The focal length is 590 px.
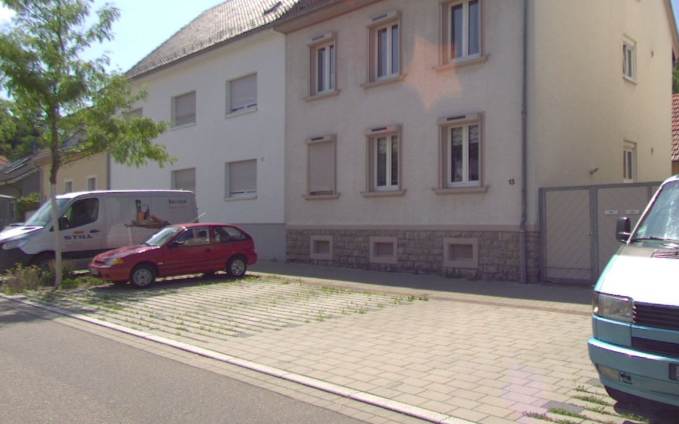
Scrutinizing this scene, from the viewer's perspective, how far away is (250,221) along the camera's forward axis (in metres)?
20.0

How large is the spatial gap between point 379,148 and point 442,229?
3251 millimetres

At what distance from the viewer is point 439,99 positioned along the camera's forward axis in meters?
14.0

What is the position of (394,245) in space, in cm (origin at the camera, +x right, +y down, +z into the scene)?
(145, 85, 1508)

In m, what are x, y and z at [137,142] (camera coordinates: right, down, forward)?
(-4.36, -1.48, 13.40)

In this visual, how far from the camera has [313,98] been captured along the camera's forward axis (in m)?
17.8

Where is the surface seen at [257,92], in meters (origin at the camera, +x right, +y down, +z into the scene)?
(-2.67, -3.86, 19.83)

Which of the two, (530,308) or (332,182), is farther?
(332,182)

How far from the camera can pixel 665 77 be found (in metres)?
18.0

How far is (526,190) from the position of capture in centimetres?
1205

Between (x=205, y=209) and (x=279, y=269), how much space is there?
5.63 meters

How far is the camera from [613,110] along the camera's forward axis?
15.0 m

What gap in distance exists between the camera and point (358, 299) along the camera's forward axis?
11278 mm

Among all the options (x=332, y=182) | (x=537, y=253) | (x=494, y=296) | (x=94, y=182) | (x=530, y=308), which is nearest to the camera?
(x=530, y=308)

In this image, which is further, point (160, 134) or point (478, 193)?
point (160, 134)

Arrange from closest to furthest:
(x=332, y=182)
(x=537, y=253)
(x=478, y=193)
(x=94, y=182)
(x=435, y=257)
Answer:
(x=537, y=253) < (x=478, y=193) < (x=435, y=257) < (x=332, y=182) < (x=94, y=182)

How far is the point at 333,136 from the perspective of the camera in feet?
55.6

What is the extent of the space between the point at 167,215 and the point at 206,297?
598 centimetres

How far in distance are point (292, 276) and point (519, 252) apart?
20.5 ft

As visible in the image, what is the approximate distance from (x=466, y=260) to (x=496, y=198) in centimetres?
167

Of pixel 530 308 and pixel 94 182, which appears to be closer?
pixel 530 308

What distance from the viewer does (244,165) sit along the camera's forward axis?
67.6 feet

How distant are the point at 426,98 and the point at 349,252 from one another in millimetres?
4671
